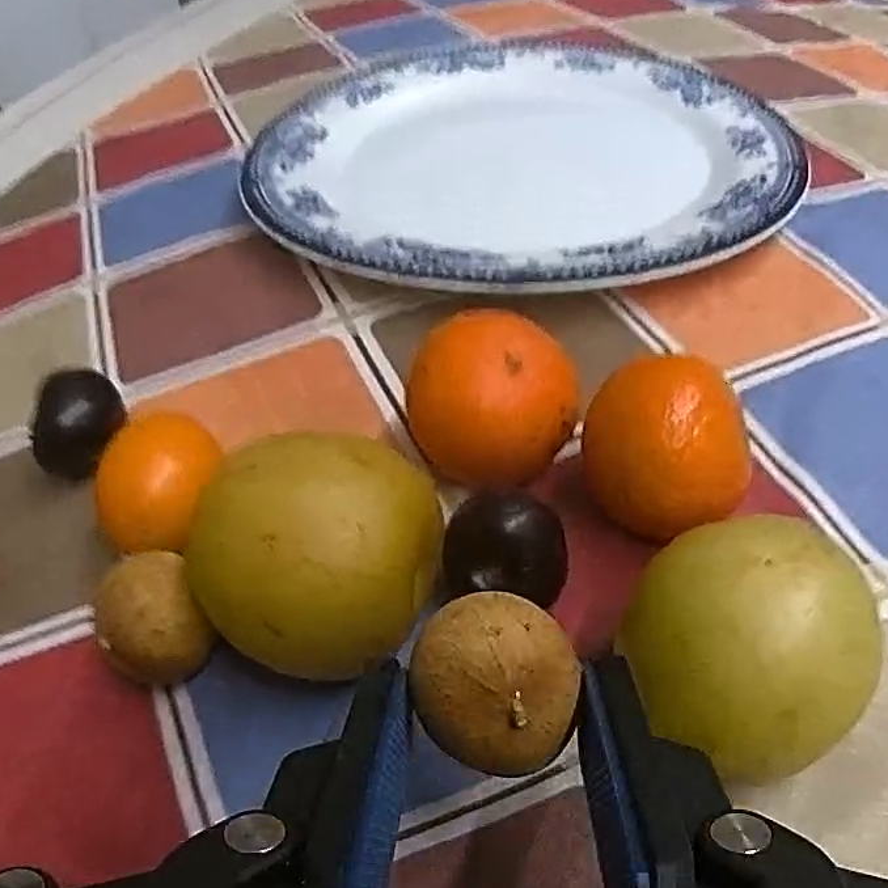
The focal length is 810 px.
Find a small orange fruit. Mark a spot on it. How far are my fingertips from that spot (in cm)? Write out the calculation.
Where the fingertips would meet: pixel (500, 687), depth ≈ 12.9 cm
Small orange fruit: pixel (667, 452), depth ≈ 15.8 cm
Ahead = object depth − fingertip depth = 15.8 − 12.9 = 2.9 cm
Right of the fingertips ≈ 3.3 cm
Down from the fingertips ≈ -3.9 cm
Straight-line distance = √(ahead² + right² + down²) = √(2.9² + 3.3² + (-3.9)²) = 5.9 cm
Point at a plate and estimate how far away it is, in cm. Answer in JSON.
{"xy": [485, 163], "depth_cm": 29.8}
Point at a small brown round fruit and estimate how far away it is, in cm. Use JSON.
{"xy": [151, 629], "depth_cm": 14.5}
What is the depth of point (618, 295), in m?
0.242
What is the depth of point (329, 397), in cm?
21.6
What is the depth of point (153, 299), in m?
0.255
